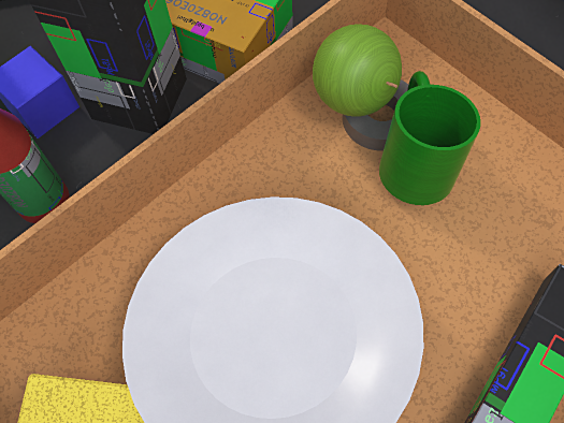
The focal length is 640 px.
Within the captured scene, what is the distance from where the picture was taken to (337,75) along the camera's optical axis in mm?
520

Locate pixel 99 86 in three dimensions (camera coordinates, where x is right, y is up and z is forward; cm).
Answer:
(-15.6, 10.7, 55.3)

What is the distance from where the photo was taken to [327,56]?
526mm

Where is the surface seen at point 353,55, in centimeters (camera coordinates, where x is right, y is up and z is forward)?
(5.7, 12.4, 51.4)

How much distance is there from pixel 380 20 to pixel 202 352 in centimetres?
38.3

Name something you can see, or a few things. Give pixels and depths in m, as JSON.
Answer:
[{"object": "box", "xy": [529, 380], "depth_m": 0.451}, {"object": "plate", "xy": [273, 340], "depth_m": 0.456}, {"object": "mug", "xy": [432, 125], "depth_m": 0.548}]

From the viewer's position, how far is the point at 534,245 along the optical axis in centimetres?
53.7

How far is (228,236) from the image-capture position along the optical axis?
490 millimetres

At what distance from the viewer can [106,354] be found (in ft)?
1.67

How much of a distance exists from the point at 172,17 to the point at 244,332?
0.29 metres

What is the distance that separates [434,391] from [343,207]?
0.17 m

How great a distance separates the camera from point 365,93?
52.4 cm

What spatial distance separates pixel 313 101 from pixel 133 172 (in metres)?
0.19

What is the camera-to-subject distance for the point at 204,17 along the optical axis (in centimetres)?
57.9

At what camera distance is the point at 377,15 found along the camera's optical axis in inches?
25.13
